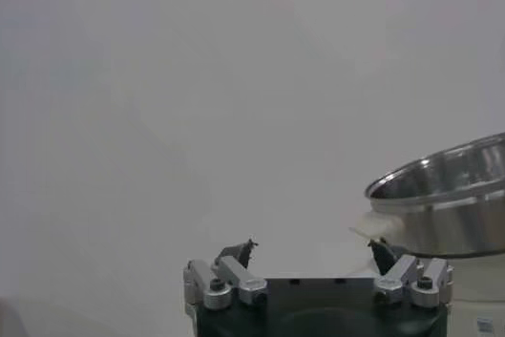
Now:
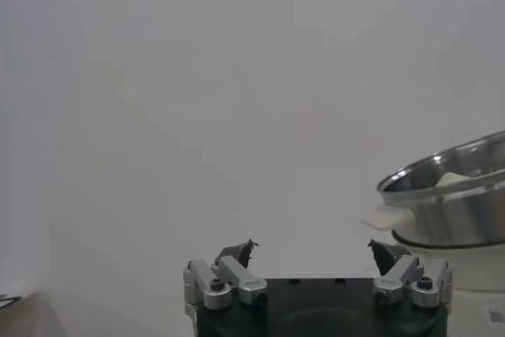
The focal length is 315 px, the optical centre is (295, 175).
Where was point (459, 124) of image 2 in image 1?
[445, 127]
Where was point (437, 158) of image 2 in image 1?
[425, 163]
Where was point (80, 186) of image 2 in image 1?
[53, 187]
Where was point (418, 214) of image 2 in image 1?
[407, 222]
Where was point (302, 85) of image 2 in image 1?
[289, 85]
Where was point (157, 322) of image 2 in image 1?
[136, 328]
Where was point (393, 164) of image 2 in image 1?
[380, 167]
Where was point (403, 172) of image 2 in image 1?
[391, 176]
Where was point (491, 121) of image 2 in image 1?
[475, 125]
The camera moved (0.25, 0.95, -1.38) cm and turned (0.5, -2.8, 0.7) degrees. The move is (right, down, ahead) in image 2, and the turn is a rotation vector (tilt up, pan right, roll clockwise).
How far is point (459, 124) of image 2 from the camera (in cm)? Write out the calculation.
Same point in image 1: (445, 127)
Lens distortion: small
With the camera's turn undone = (445, 127) rotated by (-0.5, 2.8, -0.7) degrees = (464, 127)
Shift in x = 464 − 459 = 5 px, too small to triangulate
Depth ≈ 77.9 cm
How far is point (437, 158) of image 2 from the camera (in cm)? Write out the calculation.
Same point in image 1: (425, 163)
Lens distortion: small
With the camera's turn undone = (425, 163) rotated by (-0.5, 2.8, -0.7) degrees = (443, 164)
Shift in x = 443 − 437 = 6 px, too small to triangulate
Depth ≈ 51.4 cm
